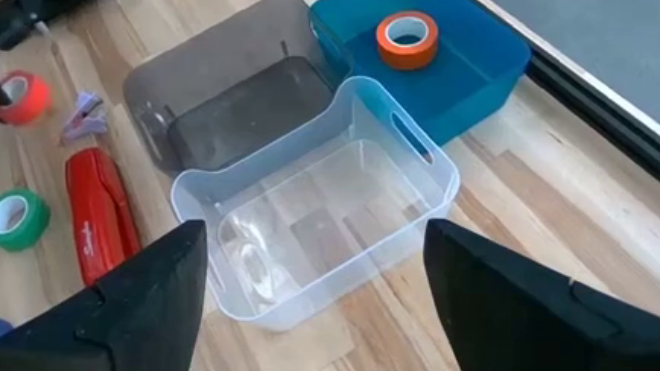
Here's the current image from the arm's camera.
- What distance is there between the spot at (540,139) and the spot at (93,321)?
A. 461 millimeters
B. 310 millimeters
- A.
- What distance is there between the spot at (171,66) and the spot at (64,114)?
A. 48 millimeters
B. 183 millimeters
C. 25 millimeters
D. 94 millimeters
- B.
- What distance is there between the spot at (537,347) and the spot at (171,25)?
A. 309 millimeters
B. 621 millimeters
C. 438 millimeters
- B.
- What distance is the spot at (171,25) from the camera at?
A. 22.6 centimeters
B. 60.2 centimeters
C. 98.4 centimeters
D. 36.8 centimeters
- B.
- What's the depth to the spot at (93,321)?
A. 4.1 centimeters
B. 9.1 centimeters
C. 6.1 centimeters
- C.
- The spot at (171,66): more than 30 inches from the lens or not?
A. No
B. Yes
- A.
